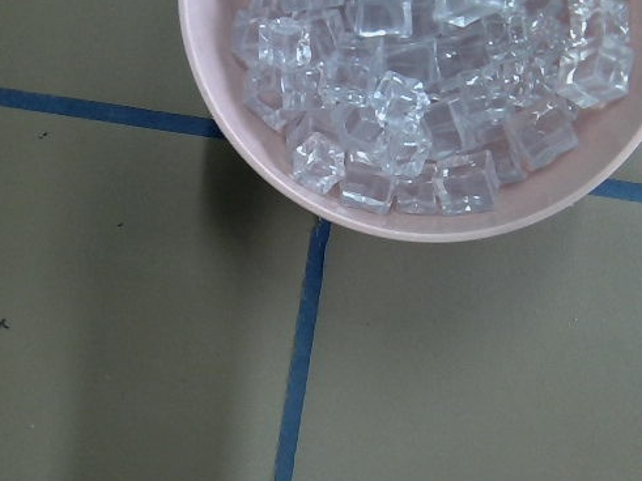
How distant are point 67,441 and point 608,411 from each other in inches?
12.06

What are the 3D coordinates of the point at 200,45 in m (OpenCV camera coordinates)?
(-0.051, -0.082, 0.253)

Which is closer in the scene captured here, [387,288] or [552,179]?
[552,179]

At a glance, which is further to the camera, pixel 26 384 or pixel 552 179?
pixel 26 384

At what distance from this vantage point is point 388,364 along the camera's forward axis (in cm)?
34.1

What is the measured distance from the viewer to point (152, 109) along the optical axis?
1.123ft

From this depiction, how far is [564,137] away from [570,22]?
2.10 inches

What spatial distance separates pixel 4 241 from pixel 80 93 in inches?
3.73

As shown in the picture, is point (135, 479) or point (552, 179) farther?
point (135, 479)

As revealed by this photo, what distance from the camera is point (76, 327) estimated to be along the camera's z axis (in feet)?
1.118

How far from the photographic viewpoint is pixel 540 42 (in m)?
0.280

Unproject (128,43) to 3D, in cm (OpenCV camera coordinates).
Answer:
(-10.9, -11.2, 34.2)

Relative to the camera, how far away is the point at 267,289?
0.341 metres

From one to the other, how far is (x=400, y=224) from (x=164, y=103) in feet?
0.533

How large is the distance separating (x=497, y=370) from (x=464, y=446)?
0.046m

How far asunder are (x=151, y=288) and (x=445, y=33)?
0.674 ft

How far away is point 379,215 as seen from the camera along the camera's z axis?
28.0cm

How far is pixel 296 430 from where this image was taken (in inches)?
13.41

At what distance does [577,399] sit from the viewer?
342mm

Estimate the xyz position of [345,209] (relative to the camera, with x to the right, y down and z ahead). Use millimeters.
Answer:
(11, -14, 271)

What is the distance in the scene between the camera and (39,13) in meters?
0.342
